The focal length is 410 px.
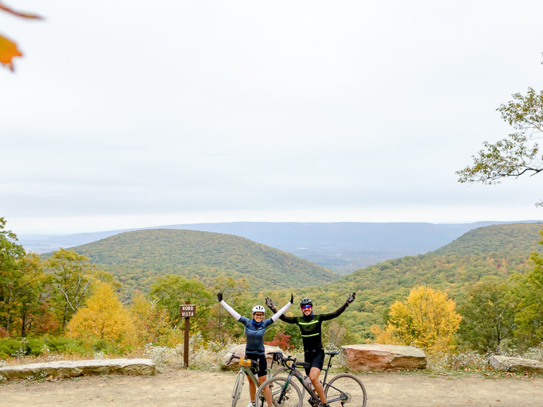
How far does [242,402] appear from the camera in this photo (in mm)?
9545

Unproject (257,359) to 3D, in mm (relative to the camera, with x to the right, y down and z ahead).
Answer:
(-289, 3054, 8013)

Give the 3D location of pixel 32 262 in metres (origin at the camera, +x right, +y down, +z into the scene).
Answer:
(-21.81, 5.40, 36.81)

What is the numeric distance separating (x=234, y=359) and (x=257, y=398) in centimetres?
540

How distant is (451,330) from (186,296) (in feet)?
100

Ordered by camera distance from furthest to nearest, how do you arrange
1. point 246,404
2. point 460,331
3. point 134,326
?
point 460,331 → point 134,326 → point 246,404

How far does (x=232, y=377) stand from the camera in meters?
12.1

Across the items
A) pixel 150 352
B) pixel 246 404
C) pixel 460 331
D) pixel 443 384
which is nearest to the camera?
pixel 246 404

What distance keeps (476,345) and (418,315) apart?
24.3 ft

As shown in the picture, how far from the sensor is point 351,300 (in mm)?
7845

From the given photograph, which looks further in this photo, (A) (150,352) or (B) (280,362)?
(A) (150,352)

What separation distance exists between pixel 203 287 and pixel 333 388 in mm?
47069

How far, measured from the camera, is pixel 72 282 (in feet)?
126

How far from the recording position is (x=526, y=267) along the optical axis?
80304mm

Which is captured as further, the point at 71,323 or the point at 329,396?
the point at 71,323

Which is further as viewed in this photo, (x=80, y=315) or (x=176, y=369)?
(x=80, y=315)

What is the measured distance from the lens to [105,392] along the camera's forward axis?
1026 centimetres

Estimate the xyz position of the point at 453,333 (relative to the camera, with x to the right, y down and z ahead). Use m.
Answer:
(19.38, 13.91, 44.69)

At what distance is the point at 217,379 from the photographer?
11770 mm

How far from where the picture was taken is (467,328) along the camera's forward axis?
46.6 m

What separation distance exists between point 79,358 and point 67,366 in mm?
2230

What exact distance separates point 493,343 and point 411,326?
314 inches

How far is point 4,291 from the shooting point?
115ft
